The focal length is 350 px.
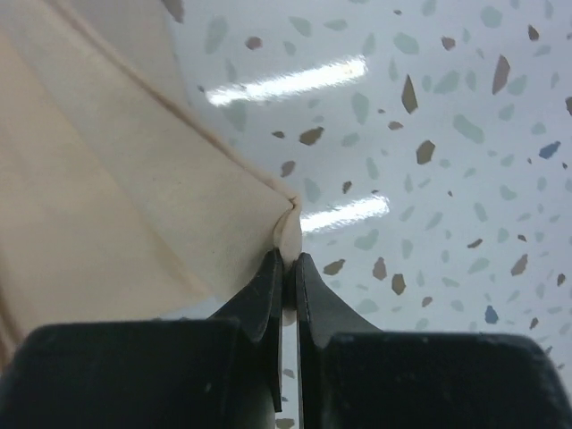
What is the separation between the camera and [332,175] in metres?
0.267

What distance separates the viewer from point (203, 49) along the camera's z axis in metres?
0.230

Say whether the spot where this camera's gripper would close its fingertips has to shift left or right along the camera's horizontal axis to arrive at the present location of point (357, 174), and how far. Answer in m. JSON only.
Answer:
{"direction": "right", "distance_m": 0.050}

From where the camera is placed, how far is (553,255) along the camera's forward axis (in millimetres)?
318

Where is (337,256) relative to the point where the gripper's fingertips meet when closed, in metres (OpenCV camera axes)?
(0.037, 0.011, 0.136)

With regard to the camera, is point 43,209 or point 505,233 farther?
point 505,233

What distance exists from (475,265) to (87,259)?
31.2cm

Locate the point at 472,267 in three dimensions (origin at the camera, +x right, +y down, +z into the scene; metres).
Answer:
(0.158, 0.042, 0.309)

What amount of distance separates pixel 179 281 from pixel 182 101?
0.415 ft

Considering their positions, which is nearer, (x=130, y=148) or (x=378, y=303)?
(x=130, y=148)

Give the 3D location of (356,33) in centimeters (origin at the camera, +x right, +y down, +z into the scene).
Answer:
(4.4, -12.9, 24.2)

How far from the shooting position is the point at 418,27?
0.247m

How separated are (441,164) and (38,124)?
28.3 centimetres

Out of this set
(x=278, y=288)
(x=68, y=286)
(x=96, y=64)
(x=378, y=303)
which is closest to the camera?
(x=278, y=288)

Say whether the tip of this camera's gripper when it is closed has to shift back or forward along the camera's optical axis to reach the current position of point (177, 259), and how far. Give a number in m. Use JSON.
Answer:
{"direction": "forward", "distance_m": 0.102}

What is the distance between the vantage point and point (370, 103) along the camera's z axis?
0.840 feet

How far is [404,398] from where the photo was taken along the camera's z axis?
0.030m

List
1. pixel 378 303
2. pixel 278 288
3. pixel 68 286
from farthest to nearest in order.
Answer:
pixel 378 303, pixel 68 286, pixel 278 288

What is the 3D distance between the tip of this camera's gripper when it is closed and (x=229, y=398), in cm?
11.3

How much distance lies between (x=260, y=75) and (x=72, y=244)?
17.2 centimetres

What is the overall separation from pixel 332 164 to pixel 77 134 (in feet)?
0.568

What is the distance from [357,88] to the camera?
0.252 metres

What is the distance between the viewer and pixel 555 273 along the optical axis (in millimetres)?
323

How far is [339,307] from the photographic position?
0.288 feet

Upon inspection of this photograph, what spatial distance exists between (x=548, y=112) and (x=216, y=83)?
260 millimetres

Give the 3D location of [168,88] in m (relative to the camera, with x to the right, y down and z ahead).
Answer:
(-0.082, -0.087, 0.231)

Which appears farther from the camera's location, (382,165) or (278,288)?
(382,165)
